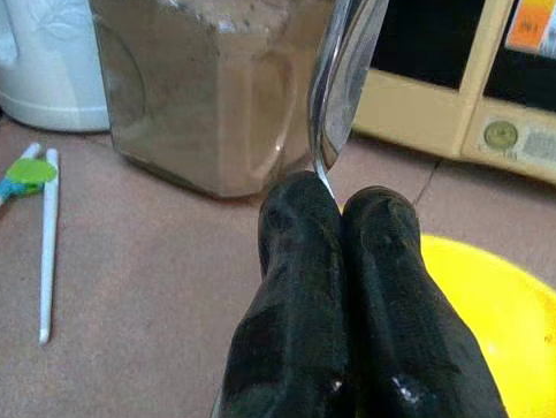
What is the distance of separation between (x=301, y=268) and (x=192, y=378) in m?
0.140

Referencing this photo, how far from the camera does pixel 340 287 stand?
7.0 cm

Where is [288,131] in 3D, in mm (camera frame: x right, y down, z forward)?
(6, -44, 261)

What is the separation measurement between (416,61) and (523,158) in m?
0.090

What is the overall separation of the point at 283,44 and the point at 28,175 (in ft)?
0.572

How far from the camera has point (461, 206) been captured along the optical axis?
292 millimetres

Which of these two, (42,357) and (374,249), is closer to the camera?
(374,249)

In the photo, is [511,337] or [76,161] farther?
[76,161]

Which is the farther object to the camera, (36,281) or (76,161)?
(76,161)

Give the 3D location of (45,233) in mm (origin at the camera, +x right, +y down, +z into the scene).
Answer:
(-123, 13, 254)

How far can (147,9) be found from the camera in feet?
0.743

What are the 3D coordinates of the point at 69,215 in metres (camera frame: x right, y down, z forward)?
(-0.118, 0.004, 0.270)

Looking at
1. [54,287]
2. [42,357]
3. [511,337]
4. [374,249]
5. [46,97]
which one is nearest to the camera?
[374,249]

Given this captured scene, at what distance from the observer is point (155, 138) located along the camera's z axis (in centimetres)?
27.3

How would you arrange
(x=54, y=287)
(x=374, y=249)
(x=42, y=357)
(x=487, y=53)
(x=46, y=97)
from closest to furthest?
(x=374, y=249) → (x=42, y=357) → (x=54, y=287) → (x=487, y=53) → (x=46, y=97)

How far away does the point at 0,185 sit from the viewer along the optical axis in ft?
0.908

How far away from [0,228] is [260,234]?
216 millimetres

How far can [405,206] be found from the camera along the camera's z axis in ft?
0.302

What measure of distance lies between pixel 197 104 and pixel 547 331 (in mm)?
187

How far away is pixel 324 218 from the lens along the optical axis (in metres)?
0.089

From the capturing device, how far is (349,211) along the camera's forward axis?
0.314 ft

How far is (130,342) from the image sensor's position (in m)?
0.205

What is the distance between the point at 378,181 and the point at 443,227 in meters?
0.057
